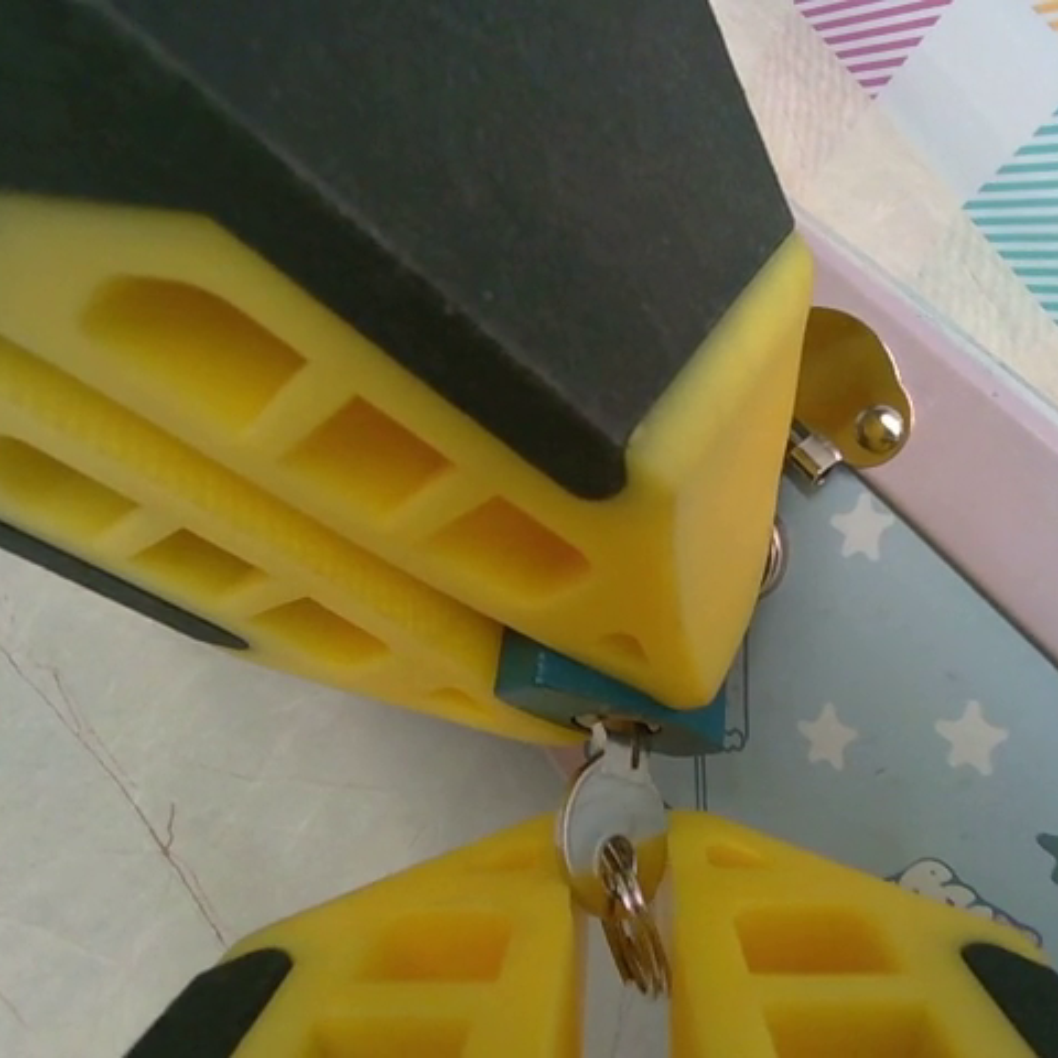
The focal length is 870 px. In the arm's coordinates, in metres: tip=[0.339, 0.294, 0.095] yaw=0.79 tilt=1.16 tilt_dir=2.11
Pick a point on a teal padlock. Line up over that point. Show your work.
Teal padlock: at (605, 702)
Spot straight below the gripper: (395, 980)
Gap right in the image ≈ -0.014 m (measured in the arm's xy plane; from this camera angle, the point appears right of the landing spot)
Gap up in the image ≈ 0.006 m
Image right, in the arm's axes = (cos(yaw), sin(yaw)) = (cos(0.79), sin(0.79)) = (0.704, 0.710)
Image up, in the arm's axes = (-sin(yaw), cos(yaw)) = (-0.710, 0.704)
Move = gap right × image right + gap up × image up = -0.014 × (0.704, 0.710) + 0.006 × (-0.710, 0.704) = (-0.014, -0.006) m
Goal = tip + move = (0.339, 0.294) + (-0.014, -0.006) = (0.325, 0.288) m
Length of the move = √((-0.014)² + (-0.006)²) = 0.015 m
Lined up before the move (within 0.02 m)? 0.015 < 0.02, so yes
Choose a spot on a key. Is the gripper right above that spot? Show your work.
Key: at (607, 799)
Spot straight below the gripper: (395, 980)
Gap right in the image ≈ -0.009 m (measured in the arm's xy plane; from this camera angle, the point appears right of the landing spot)
Gap up in the image ≈ 0.001 m
Image right, in the arm's axes = (cos(yaw), sin(yaw)) = (cos(0.79), sin(0.79)) = (0.704, 0.710)
Image up, in the arm's axes = (-sin(yaw), cos(yaw)) = (-0.710, 0.704)
Move = gap right × image right + gap up × image up = -0.009 × (0.704, 0.710) + 0.001 × (-0.710, 0.704) = (-0.007, -0.006) m
Goal = tip + move = (0.339, 0.294) + (-0.007, -0.006) = (0.332, 0.288) m
Length of the move = √((-0.007)² + (-0.006)²) = 0.009 m
Lined up (within 0.02 m)? 0.009 < 0.02, so yes
